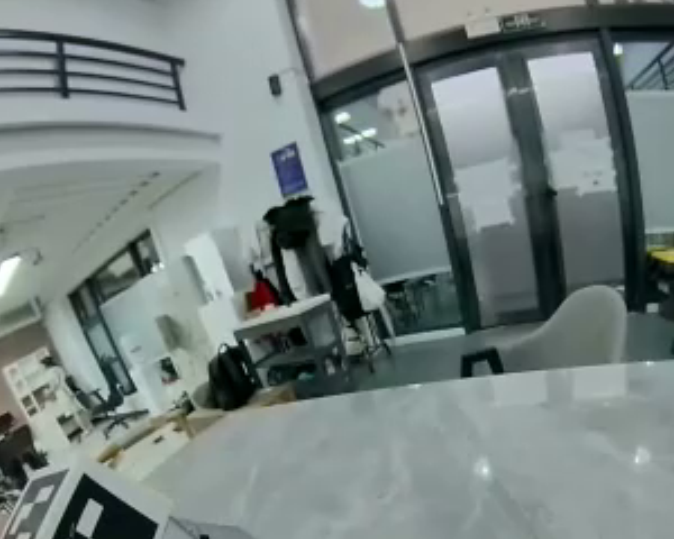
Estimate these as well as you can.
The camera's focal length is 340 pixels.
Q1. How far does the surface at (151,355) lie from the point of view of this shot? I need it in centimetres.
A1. About 455.2 cm

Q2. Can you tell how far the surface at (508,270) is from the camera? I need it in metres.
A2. About 2.849 m

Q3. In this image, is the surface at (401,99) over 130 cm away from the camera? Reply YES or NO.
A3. YES

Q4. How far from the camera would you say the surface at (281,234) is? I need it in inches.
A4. About 116.0 in

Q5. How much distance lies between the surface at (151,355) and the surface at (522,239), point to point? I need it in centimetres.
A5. About 473.4 cm

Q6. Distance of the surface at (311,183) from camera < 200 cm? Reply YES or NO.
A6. NO

